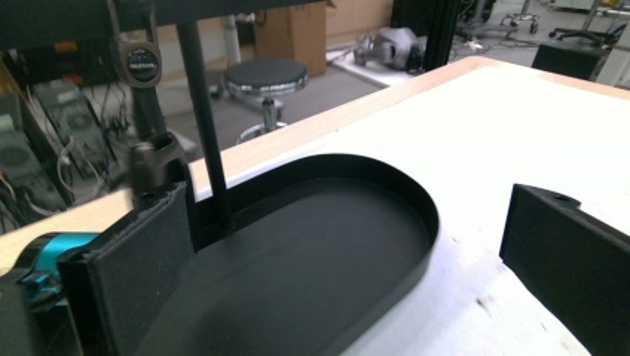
- Work out how far the point at [338, 31] is from the camera's viewpoint.
- 2.92 m
- Work out how far the point at [358, 306] is from the camera's viewpoint.
- 0.23 m
- Work out how far the point at [336, 289] is from the camera's viewpoint.
- 0.24 m
- Work out how far the point at [385, 63] is from the camera's viewpoint.
- 2.51 m
- Work out how far the point at [184, 103] is from the camera's viewpoint.
- 2.10 m
- Work out how far the point at [394, 119] is from the camera's viewpoint.
- 0.45 m
- distance from camera to the point at [219, 89]?
- 2.15 m
- How far do you reckon the point at [358, 306] is from the point at [219, 89]?
- 2.14 m
